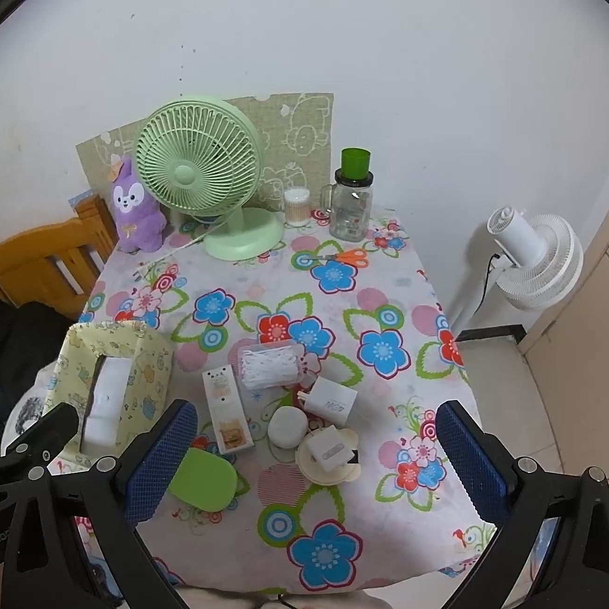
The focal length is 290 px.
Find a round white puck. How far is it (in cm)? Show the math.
Position in the image: (288, 427)
Edge pixels: (269, 421), (306, 433)
Size in pixels = √((306 − 269)² + (433 − 421)²) = 39 px
True size ≈ 4.8 cm
Depth = focal length × true size ÷ size in pixels = 290 × 4.8 ÷ 39 = 35.7 cm
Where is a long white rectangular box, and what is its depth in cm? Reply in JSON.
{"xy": [226, 410], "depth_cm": 34.7}
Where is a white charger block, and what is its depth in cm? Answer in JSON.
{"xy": [332, 400], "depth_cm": 35.0}
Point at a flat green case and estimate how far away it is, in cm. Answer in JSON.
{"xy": [204, 479], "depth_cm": 29.6}
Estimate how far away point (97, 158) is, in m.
0.452
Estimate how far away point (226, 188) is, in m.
0.389
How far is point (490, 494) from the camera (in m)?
0.062
